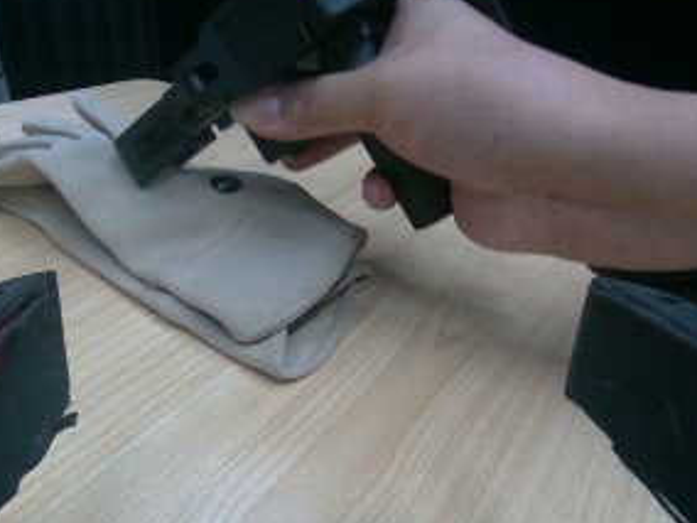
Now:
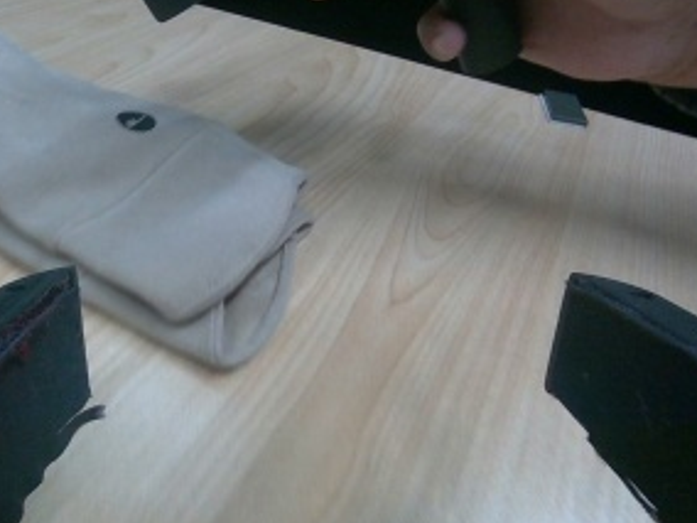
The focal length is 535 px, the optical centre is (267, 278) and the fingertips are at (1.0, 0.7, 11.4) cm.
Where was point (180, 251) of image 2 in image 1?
[254, 286]
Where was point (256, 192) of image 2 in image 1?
[319, 244]
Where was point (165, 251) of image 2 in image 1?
[242, 285]
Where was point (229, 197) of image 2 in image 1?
[296, 247]
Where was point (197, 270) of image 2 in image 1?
[265, 302]
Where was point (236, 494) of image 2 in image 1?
[286, 475]
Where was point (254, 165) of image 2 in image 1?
[319, 222]
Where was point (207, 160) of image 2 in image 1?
[282, 216]
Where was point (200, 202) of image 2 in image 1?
[273, 250]
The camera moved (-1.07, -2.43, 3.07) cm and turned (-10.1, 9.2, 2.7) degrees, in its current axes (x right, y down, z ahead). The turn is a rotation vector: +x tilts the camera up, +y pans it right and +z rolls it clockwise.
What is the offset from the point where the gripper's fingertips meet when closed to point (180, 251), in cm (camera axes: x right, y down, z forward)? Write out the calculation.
Match in image 1: (254, 286)
Lens distortion: small
Without the rotation = (254, 286) rotated by (10.1, -9.2, -2.7) degrees = (164, 193)
Disparity in y = 193 − 251 = -58 px
Pixels from centre = 193 − 278 = -85 px
Depth = (focal length × move down − pixels from centre × move ahead) / disparity = (535 × (-2.43) − (-85) × 3.07) / (-58) = (-1300.05 − (-260.95)) / (-58) = -1039.1 / (-58) = 17.9 cm
Right of the camera = (x − centre x) × depth / focal length = (180 − 267) × 17.9 / 535 = -2.9 cm
Down from the camera = (y − centre y) × depth / focal length = (251 − 278) × 17.9 / 535 = -0.9 cm
Offset = (right, down, depth) − fingertips = (-2.9, -0.9, 17.9) − (1.0, 0.7, 11.4) = (-3.9, -1.6, 6.5) cm
Would closing now pinch that exact spot? no
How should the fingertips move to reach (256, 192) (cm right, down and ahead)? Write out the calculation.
Match in image 1: (319, 244)
Lens distortion: small
Without the rotation = (319, 244) rotated by (10.1, -9.2, -2.7) degrees = (229, 147)
Disparity in y = 147 − 192 = -45 px
Pixels from centre = 147 − 278 = -131 px
Depth = (focal length × move down − pixels from centre × move ahead) / disparity = (535 × (-2.43) − (-131) × 3.07) / (-45) = (-1300.05 − (-402.17)) / (-45) = -897.88 / (-45) = 20.0 cm
Right of the camera = (x − centre x) × depth / focal length = (256 − 267) × 20.0 / 535 = -0.4 cm
Down from the camera = (y − centre y) × depth / focal length = (192 − 278) × 20.0 / 535 = -3.2 cm
Offset = (right, down, depth) − fingertips = (-0.4, -3.2, 20.0) − (1.0, 0.7, 11.4) = (-1.4, -3.9, 8.6) cm
Would closing now pinch that exact spot? no
